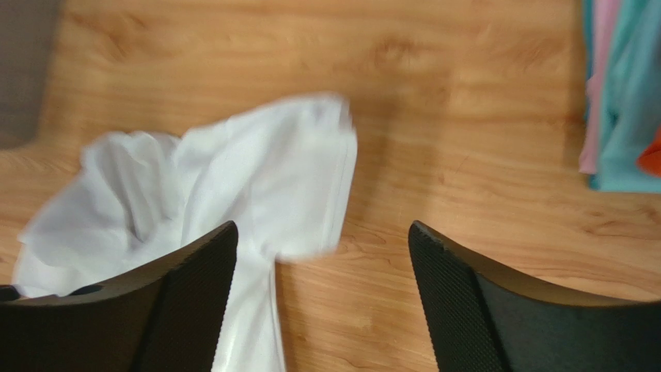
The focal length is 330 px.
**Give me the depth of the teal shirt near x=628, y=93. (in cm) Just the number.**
21.1

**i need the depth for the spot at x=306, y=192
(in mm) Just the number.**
315

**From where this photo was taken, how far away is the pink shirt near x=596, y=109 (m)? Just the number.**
0.238

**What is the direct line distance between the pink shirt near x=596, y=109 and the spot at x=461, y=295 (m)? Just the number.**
0.232

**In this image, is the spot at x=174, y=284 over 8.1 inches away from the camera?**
no

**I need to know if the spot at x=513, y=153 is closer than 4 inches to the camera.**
no

